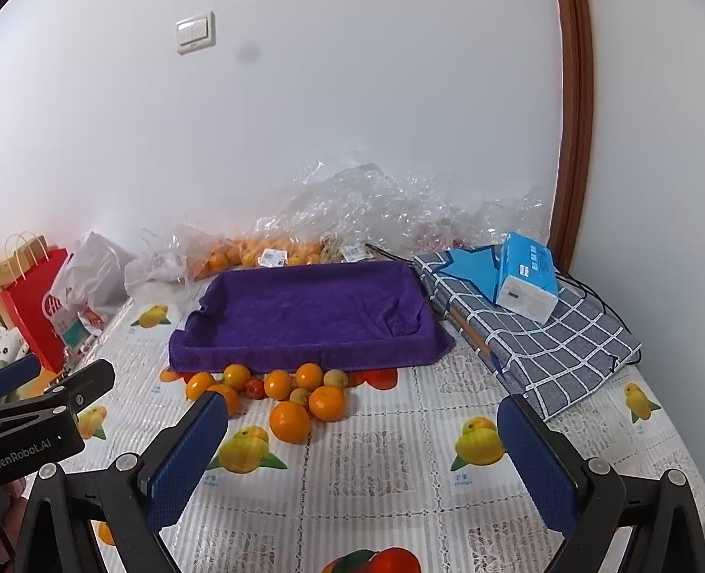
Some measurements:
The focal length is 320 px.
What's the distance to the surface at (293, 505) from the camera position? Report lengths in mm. approximately 242 mm
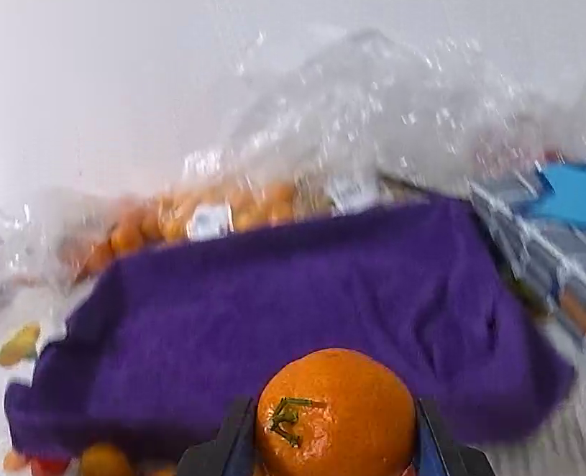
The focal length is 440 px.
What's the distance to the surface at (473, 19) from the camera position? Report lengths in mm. approximately 420 mm
